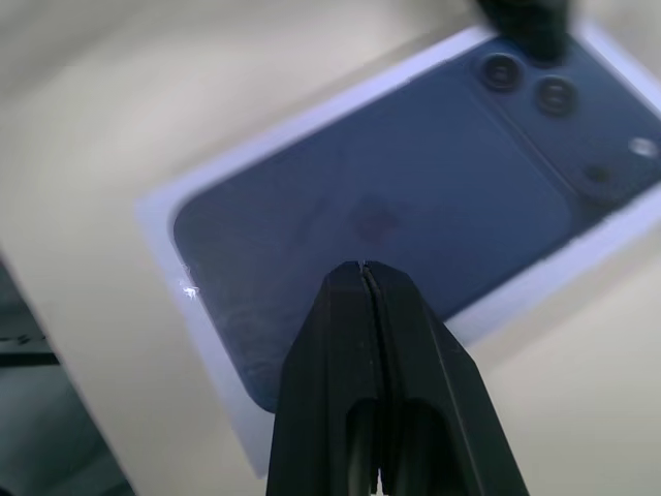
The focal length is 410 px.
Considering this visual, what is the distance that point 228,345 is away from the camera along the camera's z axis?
12.1 centimetres

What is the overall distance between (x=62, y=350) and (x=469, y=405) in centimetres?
14.5

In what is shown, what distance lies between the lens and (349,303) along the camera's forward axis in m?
0.073

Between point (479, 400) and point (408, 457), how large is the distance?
0.045 ft

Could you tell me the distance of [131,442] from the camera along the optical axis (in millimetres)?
131

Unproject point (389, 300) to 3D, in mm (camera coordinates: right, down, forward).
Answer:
(11, 9, 73)

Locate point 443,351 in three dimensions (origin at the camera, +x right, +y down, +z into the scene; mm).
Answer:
(19, 17, 65)

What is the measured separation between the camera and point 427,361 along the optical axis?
0.205ft

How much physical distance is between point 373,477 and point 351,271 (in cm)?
3.8

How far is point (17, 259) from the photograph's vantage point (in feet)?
0.519

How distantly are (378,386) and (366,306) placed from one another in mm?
16

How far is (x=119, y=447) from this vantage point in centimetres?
13.2

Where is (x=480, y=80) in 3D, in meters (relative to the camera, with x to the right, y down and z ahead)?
(0.057, -0.062, 0.149)

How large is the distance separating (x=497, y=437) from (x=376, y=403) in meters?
0.017

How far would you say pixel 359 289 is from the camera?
0.252 ft

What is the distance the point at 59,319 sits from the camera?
0.488ft

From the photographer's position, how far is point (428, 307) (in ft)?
0.241
